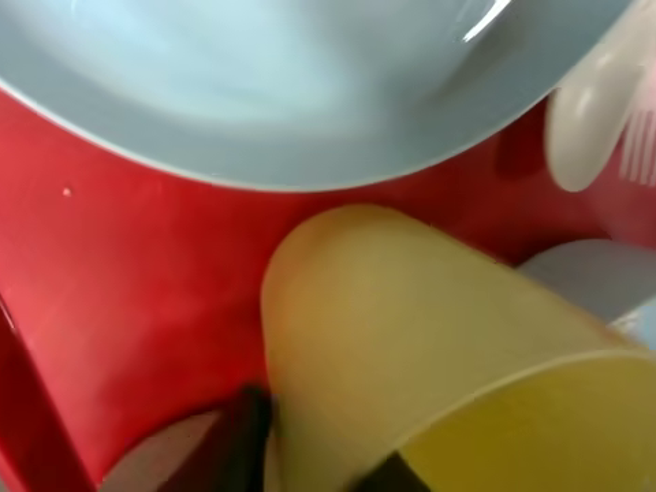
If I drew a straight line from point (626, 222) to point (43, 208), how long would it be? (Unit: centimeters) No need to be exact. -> I get 21 centimeters.
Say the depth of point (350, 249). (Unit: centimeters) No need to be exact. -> The depth is 11 centimeters.
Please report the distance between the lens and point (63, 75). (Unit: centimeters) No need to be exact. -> Close to 9 centimeters.
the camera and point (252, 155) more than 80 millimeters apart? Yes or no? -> Yes.
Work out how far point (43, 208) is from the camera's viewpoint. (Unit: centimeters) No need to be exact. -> Approximately 11 centimeters.
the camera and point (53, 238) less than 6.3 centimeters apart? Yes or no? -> No.
